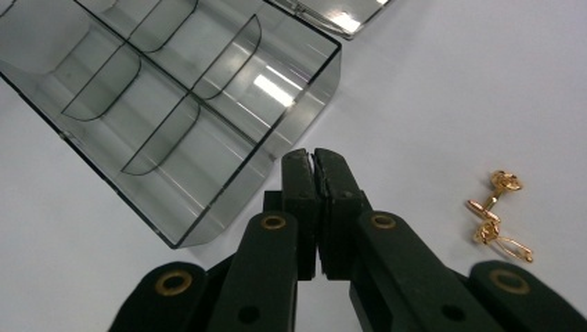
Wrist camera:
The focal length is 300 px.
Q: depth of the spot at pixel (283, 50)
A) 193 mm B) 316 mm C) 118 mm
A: A
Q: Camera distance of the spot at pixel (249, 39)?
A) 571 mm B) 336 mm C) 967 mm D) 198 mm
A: D
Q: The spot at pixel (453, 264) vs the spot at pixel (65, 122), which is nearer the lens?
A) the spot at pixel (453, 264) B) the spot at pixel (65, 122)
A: A
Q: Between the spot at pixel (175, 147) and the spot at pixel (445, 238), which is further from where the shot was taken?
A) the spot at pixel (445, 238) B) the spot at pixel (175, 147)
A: B
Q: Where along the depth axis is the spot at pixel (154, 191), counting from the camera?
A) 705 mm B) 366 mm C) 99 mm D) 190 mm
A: D
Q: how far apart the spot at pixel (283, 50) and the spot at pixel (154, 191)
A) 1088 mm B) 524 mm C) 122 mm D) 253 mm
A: C
